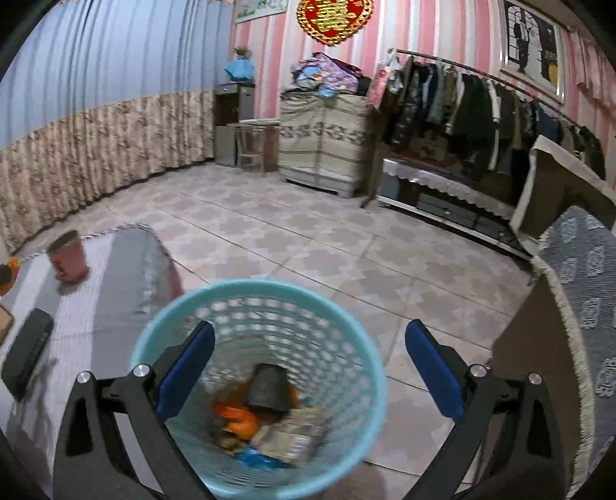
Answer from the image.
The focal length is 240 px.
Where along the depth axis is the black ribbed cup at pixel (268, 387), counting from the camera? 321 millimeters
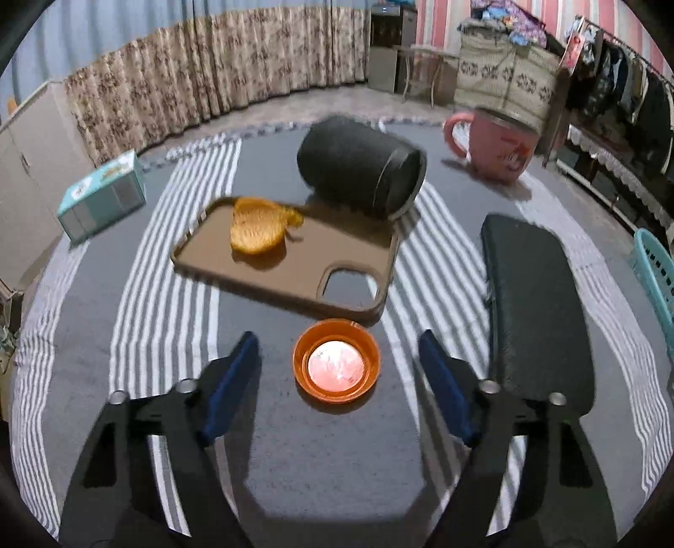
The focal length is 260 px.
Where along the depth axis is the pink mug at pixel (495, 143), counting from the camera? 199 millimeters
